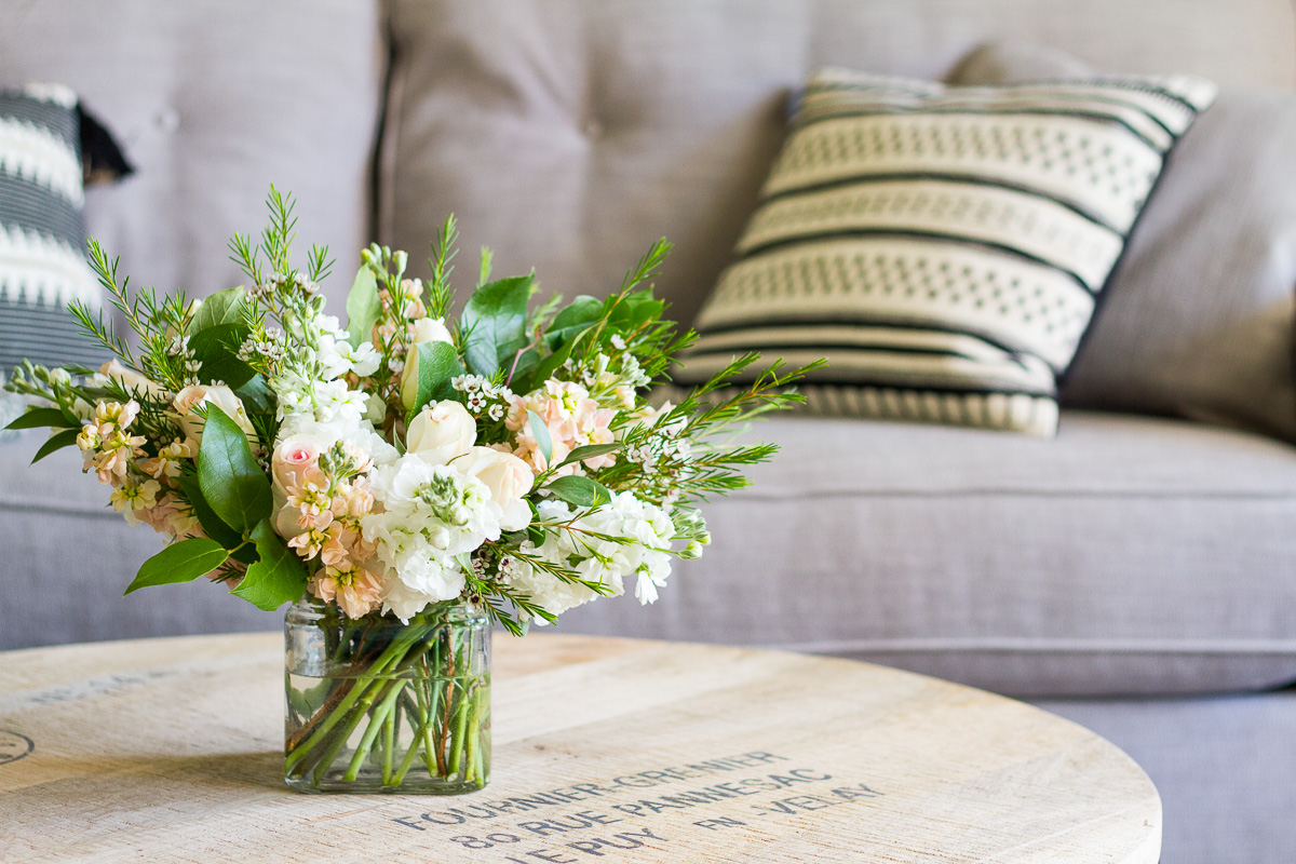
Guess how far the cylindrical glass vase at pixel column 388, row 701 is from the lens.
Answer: 0.917 metres.
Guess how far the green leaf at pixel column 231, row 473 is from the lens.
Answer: 0.857 metres.
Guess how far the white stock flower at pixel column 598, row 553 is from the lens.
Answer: 0.891 metres.
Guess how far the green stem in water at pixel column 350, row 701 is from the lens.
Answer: 0.919 metres.
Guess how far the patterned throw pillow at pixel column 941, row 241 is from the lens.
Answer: 1.791 metres.
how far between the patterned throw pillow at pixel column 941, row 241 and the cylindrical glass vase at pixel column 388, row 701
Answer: 1.038 metres.
